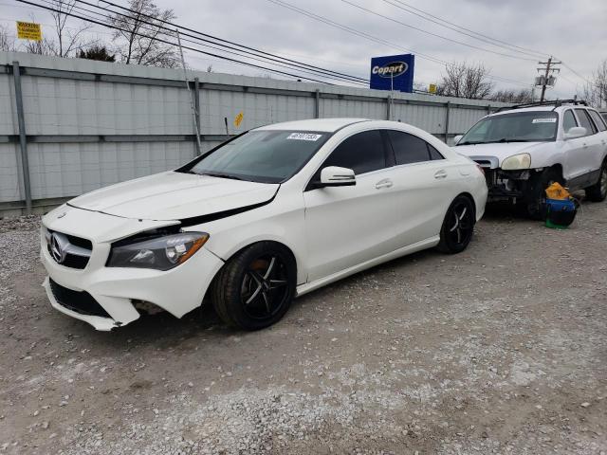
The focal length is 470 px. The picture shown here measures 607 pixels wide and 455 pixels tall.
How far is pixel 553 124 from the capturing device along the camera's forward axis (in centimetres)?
761

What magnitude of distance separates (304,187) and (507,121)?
5751mm

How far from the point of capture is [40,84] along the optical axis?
7.52 meters

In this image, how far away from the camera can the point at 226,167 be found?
4.29 meters

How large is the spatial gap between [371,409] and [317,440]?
15.8 inches

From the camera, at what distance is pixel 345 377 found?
9.71 feet

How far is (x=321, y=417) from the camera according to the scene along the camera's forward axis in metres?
2.58

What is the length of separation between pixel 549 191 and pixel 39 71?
800cm

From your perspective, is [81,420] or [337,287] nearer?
[81,420]

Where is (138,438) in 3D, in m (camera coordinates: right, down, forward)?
(-0.84, 1.08, 2.43)

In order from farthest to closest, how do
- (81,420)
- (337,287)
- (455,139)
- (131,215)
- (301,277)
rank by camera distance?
(455,139), (337,287), (301,277), (131,215), (81,420)

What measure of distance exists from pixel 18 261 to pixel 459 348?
476cm

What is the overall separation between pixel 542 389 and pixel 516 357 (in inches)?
14.6

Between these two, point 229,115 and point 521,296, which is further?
point 229,115

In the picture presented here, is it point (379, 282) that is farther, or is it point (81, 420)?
point (379, 282)

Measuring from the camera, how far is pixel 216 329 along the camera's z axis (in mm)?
3627

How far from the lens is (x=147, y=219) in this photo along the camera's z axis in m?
3.08

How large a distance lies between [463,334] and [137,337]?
7.94 feet

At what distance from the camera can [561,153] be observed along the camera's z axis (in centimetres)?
727

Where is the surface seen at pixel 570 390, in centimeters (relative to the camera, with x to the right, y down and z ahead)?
(159, 97, 283)

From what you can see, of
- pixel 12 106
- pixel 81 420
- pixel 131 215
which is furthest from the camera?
pixel 12 106

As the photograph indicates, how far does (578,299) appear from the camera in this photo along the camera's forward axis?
426cm

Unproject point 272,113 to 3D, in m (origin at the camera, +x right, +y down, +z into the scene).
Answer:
(-0.69, -2.55, 10.59)
